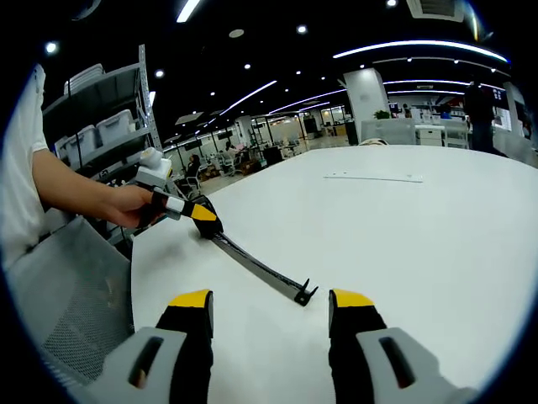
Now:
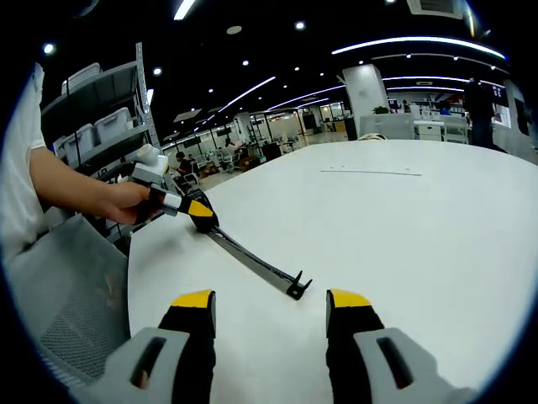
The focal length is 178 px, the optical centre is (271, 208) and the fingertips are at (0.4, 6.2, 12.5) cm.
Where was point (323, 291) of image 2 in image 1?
[326, 292]
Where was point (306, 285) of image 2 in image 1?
[312, 292]
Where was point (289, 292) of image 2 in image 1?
[296, 299]
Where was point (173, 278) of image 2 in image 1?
[176, 283]
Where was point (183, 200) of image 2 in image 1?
[186, 204]
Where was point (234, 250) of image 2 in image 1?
[240, 256]
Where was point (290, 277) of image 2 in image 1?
[297, 284]
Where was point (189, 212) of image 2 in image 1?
[192, 216]
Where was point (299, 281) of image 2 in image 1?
[306, 288]
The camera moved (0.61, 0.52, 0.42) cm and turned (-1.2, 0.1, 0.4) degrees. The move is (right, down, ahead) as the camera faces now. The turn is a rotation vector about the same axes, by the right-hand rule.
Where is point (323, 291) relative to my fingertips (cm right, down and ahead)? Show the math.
Same point in image 1: (326, 292)
Lens distortion: too large to triangulate
Estimated depth ≈ 15.8 cm
Right of the camera ≈ 5.1 cm
Down from the camera ≈ 8.3 cm
From the fingertips = (right, down, depth) − fingertips = (5.1, 8.3, 15.8) − (0.4, 6.2, 12.5) = (4.7, 2.1, 3.3) cm
Between the fingers? no
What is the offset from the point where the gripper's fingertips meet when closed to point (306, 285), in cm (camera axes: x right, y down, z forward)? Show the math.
Same point in image 1: (312, 292)
Lens distortion: small
Without the rotation = (312, 292) rotated by (1.2, -0.1, -0.4) degrees = (312, 287)
Shift in x = 312 − 306 = 6 px, too small to triangulate
Estimated depth ≈ 16.2 cm
Right of the camera ≈ 3.4 cm
Down from the camera ≈ 7.7 cm
From the fingertips = (right, down, depth) − fingertips = (3.4, 7.7, 16.2) − (0.4, 6.2, 12.5) = (3.0, 1.5, 3.7) cm
Between the fingers? no
